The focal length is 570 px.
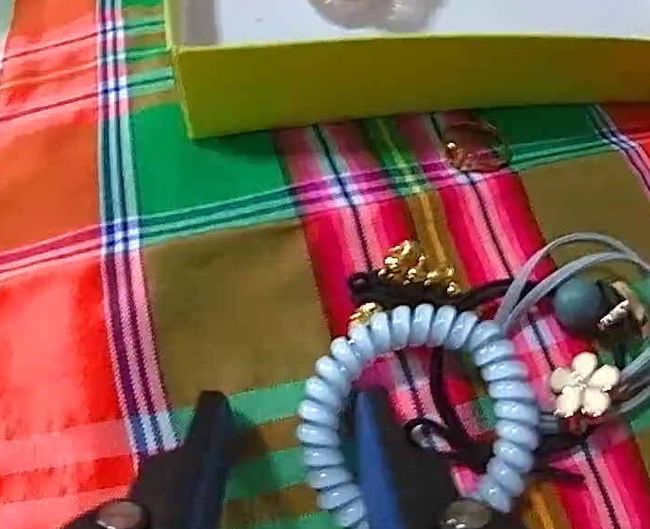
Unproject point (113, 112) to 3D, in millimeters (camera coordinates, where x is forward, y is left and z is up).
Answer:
(174, 69, 50)

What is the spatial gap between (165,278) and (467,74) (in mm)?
107

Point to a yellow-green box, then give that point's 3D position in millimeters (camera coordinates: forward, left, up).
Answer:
(483,79), at (166, -50, 57)

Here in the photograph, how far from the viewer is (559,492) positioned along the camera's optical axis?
0.119 metres

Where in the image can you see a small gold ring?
(471, 148)

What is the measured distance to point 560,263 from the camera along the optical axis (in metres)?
0.149

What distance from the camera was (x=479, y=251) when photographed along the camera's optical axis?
0.152 meters

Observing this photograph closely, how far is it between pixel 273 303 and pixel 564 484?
0.085m

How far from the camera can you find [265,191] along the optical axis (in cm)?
15.8

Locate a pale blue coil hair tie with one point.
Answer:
(500, 362)

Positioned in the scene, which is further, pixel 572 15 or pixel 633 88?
pixel 572 15

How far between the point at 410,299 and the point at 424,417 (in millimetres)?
28

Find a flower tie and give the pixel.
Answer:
(585,382)

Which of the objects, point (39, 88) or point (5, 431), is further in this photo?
point (39, 88)

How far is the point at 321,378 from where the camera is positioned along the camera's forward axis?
0.399 feet

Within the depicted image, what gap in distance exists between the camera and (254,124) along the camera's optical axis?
16.7 cm

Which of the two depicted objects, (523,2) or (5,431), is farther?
(523,2)

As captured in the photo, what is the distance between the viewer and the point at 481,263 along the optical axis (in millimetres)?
151

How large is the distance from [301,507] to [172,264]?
6.9 cm

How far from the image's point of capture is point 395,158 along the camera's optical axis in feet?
0.550

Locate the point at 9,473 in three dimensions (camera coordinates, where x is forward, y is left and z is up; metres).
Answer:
(0.113, 0.074, -0.050)
